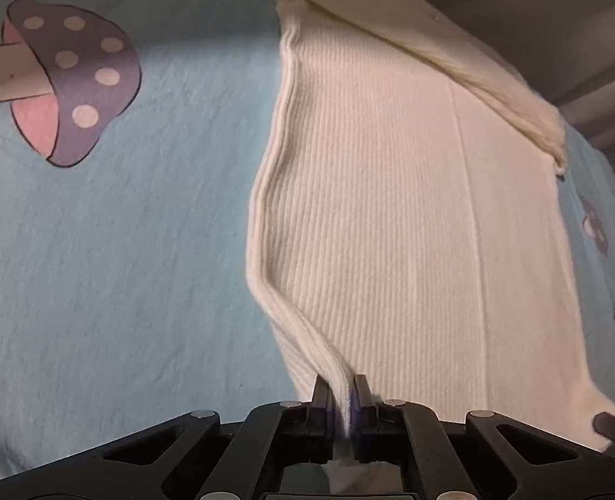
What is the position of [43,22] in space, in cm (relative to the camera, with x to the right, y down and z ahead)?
(-17.9, -15.7, 19.5)

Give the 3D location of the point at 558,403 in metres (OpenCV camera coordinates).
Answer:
(0.215, 0.128, 0.277)

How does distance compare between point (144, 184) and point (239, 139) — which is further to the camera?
point (239, 139)

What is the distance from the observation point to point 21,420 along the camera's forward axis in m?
0.124

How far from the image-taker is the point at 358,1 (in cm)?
36.2

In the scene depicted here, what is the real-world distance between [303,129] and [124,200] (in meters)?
0.121

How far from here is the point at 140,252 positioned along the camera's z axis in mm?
180

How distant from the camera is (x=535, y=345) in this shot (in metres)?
0.286

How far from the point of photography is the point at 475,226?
0.989ft

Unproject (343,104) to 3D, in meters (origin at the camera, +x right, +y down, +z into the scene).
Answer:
(0.025, -0.107, 0.281)

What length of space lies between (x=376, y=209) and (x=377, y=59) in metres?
0.166

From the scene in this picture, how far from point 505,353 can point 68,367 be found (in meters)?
0.278

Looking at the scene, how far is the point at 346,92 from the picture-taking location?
0.950 feet

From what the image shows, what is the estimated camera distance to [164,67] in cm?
22.7

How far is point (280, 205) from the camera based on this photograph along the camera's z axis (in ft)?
0.724

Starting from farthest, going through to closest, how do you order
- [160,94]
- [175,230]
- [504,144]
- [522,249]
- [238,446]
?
1. [504,144]
2. [522,249]
3. [160,94]
4. [175,230]
5. [238,446]

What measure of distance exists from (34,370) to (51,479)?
10.4 centimetres

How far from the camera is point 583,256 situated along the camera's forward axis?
15.98 inches

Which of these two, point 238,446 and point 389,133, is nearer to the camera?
point 238,446

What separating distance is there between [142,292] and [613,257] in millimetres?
599

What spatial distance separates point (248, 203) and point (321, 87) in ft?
0.381

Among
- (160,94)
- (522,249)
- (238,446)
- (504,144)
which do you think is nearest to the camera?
(238,446)
